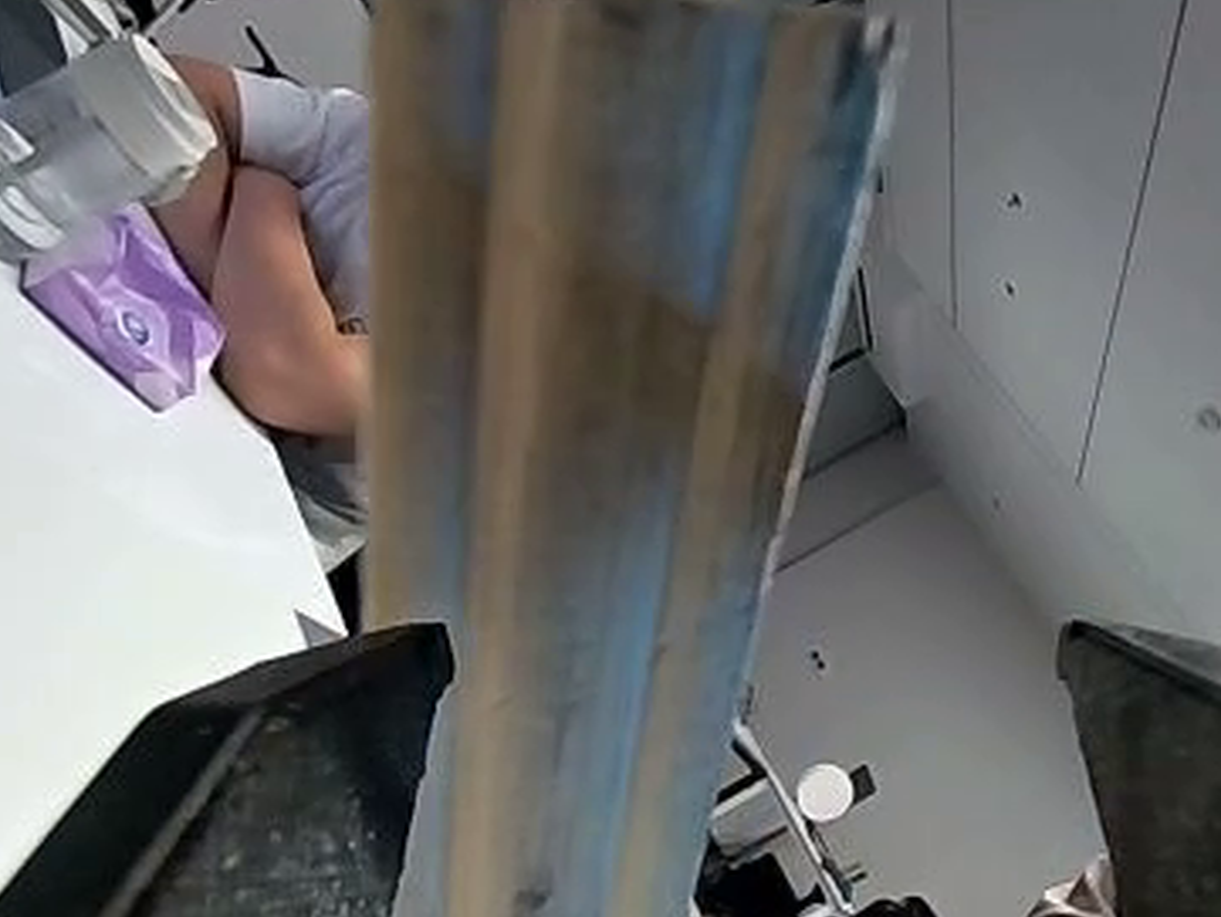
Prompt: With fake shallow focus locked on the nearest part of the scene, which of the purple pack at (120, 289) or the thin wooden stick at (620, 181) would look crisper?
Response: the thin wooden stick

Prompt: If someone looked at this image through the back of the sheet, on which side of the thin wooden stick at (620, 181) would they see the purple pack at (120, 289), right or left?
Response: right

Prompt: Scanning the photo from the right edge inward, does the thin wooden stick at (620, 181) show up later than the purple pack at (120, 289)?
Response: no

